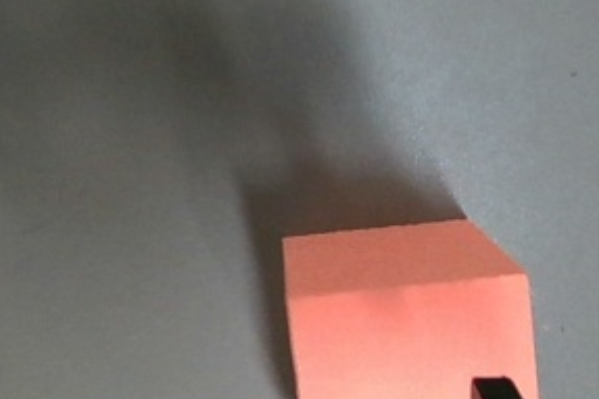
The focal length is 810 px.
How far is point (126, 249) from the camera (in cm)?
24.8
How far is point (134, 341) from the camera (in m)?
0.251
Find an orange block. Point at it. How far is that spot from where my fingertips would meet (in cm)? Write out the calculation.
Where the fingertips would meet: at (235, 391), depth ≈ 16.4 cm
Orange block: at (401, 312), depth ≈ 19.7 cm
Forward = object depth − fingertip depth = 19.7 − 16.4 = 3.3 cm
Right of the fingertips ≈ 3.8 cm
Down from the fingertips ≈ -0.7 cm
Straight-line distance = √(forward² + right² + down²) = √(3.3² + 3.8² + (-0.7)²) = 5.1 cm
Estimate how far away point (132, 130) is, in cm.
24.5
